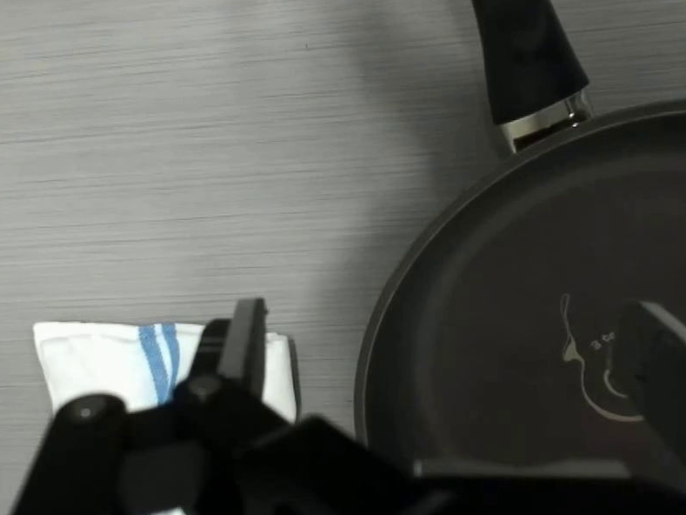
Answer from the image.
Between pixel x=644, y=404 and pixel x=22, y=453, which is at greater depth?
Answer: pixel x=22, y=453
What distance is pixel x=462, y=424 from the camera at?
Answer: 37.0cm
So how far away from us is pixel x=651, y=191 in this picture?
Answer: 32.5cm
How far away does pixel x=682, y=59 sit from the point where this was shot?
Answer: 31.6cm
